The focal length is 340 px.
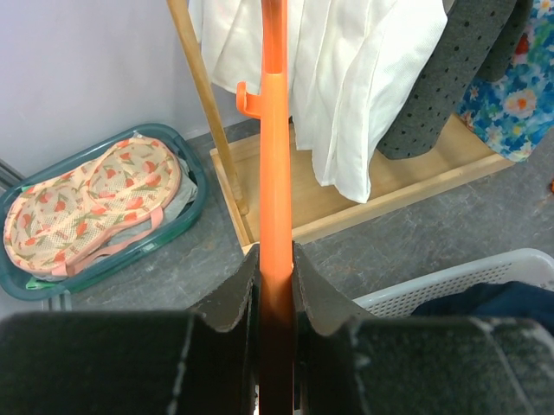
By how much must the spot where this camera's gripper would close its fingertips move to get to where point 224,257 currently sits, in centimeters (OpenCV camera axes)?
(-10.4, 7.1, 47.4)

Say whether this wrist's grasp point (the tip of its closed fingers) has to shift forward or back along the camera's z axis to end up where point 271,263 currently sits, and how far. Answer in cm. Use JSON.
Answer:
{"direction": "back", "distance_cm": 4.5}

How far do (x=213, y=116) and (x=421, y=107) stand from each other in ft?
0.810

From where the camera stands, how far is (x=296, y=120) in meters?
0.433

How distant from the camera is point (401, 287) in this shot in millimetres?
559

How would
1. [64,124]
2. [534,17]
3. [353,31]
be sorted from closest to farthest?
[353,31], [534,17], [64,124]

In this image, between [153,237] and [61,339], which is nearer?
[61,339]

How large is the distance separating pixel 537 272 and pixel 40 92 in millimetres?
844

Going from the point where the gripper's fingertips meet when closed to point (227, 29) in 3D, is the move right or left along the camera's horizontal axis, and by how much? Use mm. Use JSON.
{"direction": "left", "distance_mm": 68}

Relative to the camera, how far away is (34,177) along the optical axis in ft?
2.065

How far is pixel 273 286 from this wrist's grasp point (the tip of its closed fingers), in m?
0.048

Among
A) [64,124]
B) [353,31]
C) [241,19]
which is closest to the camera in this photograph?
[353,31]

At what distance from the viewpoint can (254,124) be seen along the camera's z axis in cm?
77.0

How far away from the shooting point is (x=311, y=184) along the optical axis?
681 mm

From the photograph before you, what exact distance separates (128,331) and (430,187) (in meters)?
0.654

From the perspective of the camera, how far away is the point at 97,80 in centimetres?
58.8

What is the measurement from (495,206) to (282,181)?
668 millimetres

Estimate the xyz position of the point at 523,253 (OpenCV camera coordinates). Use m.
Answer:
(0.372, 0.070, 0.518)

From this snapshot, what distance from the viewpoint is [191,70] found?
37.0cm

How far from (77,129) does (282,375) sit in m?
0.707

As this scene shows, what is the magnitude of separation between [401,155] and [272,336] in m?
0.363

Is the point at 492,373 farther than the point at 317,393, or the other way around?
the point at 317,393

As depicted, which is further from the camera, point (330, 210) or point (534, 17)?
point (330, 210)

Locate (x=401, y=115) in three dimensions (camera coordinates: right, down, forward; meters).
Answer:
(0.133, -0.104, 0.378)

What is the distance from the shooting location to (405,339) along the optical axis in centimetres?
3.3

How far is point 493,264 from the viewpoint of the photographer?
556 millimetres

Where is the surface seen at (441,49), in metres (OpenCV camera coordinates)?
(0.152, -0.152, 0.322)
